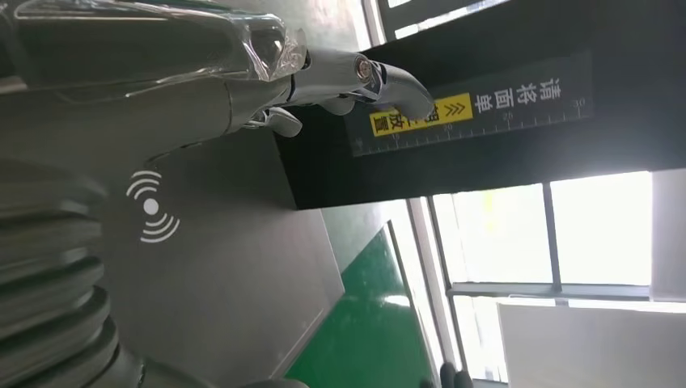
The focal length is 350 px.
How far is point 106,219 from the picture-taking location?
0.639 ft

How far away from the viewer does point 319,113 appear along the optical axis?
0.288 meters

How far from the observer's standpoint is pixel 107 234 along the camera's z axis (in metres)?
0.194
